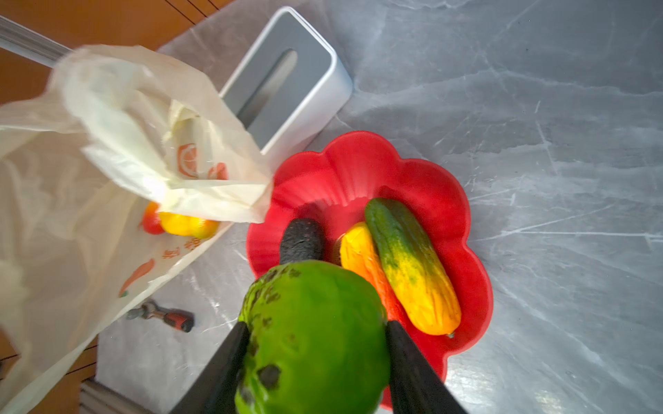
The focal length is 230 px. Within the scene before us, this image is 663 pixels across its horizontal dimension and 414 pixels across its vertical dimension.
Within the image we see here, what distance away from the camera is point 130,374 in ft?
1.554

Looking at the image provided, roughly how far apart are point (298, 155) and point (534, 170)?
0.232m

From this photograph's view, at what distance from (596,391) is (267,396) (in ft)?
0.909

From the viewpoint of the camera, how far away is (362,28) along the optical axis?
0.305 m

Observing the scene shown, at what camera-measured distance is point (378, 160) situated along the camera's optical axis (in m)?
0.246

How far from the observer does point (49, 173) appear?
0.328 meters

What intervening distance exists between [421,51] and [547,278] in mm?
249

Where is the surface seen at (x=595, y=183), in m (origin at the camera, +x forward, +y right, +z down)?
(0.196, 0.230, -0.014)

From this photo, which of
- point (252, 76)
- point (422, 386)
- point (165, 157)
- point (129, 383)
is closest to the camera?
point (422, 386)

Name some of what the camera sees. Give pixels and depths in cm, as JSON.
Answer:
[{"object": "round bumpy green fruit", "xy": [316, 340], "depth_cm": 7.4}]

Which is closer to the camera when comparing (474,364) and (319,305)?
(319,305)

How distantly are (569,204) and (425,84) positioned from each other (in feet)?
0.564

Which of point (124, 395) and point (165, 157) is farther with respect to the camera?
point (124, 395)

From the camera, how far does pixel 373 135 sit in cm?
23.3

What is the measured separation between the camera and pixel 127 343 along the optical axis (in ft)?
1.599

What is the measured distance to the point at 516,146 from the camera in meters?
0.222

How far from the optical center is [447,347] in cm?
19.2

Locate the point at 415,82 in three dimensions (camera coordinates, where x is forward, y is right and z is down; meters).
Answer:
(0.269, 0.106, -0.127)
